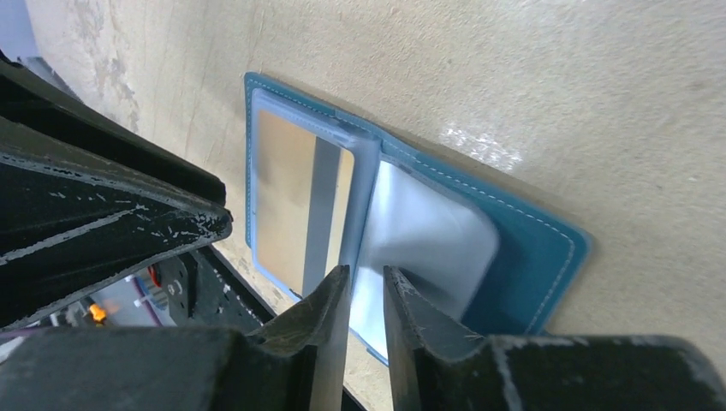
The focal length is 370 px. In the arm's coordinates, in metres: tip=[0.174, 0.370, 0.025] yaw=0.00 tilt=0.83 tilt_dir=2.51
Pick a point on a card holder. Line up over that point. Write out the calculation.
Card holder: pixel (361, 205)
Spot straight below the gripper: (377, 269)
Gap right in the image ≈ -0.006 m
Gap up in the image ≈ 0.028 m
Image right, in the arm's axes = (cos(yaw), sin(yaw)) = (cos(0.00), sin(0.00)) = (1.000, 0.000)
Image up, in the arm's axes = (-sin(yaw), cos(yaw)) = (0.000, 1.000)
Move = gap right × image right + gap up × image up = -0.006 × (1.000, 0.000) + 0.028 × (0.000, 1.000) = (-0.006, 0.028) m
New position = tip + move = (0.174, 0.370) + (-0.006, 0.028) = (0.168, 0.398) m
Distance to move = √((-0.006)² + 0.028²) = 0.029 m
Lined up to begin with (within 0.02 m)? 0.029 ≥ 0.02, so no
